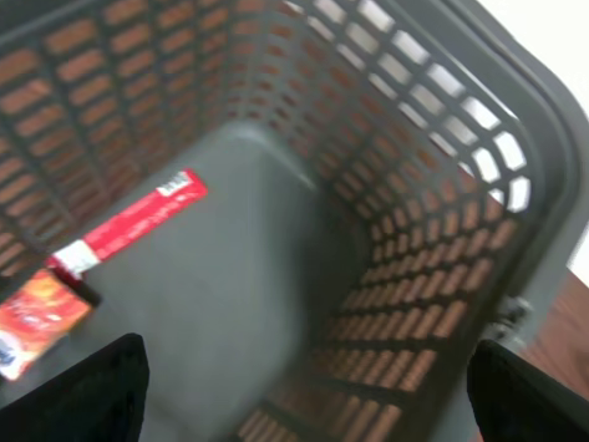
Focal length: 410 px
### Using the basket at <384, 138> as the anchor, say whether the orange-edged packet is right or left of it in the image.
A: left
B: right
A

### Would going 10 in forward take the gripper's fingertips beyond the orange-edged packet?
A: No
B: Yes
B

### With respect to the picture, does the orange-edged packet head down or up to reach the basket at <384, 138>?
A: up
B: down
A

